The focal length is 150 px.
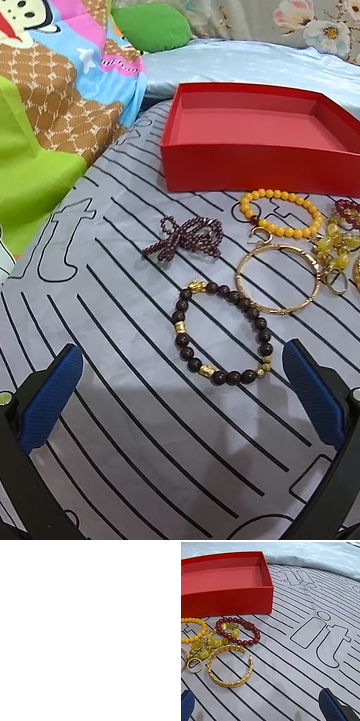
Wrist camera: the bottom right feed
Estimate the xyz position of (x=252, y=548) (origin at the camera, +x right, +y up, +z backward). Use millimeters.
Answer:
(-55, 279, -463)

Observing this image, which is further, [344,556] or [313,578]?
[344,556]

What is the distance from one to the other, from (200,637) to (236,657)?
0.070 meters

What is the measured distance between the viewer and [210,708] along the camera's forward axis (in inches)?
5.67

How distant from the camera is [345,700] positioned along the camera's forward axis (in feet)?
0.524

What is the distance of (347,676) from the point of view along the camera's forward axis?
18.5 cm

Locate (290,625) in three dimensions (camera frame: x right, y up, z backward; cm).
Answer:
(3.3, 1.0, -24.7)

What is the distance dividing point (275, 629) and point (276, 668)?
0.068m

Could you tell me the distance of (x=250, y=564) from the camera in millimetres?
424

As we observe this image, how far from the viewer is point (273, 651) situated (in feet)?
0.682

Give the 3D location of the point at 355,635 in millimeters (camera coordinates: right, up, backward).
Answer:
(150, -3, -244)

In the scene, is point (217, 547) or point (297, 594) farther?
point (217, 547)

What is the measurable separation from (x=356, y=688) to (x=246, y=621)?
193 millimetres

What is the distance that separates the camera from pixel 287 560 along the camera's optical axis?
17.20 inches

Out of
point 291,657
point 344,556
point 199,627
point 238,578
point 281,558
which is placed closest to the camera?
point 291,657

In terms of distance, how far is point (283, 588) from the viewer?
0.337m

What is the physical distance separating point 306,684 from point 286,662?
0.128ft

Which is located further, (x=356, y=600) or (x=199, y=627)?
(x=356, y=600)

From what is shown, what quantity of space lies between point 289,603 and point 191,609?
0.177m

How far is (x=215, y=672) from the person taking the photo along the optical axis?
0.178 metres

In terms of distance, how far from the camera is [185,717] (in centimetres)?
8.4

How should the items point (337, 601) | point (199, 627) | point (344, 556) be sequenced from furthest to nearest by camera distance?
point (344, 556) > point (337, 601) > point (199, 627)

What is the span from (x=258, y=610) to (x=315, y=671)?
0.438 feet
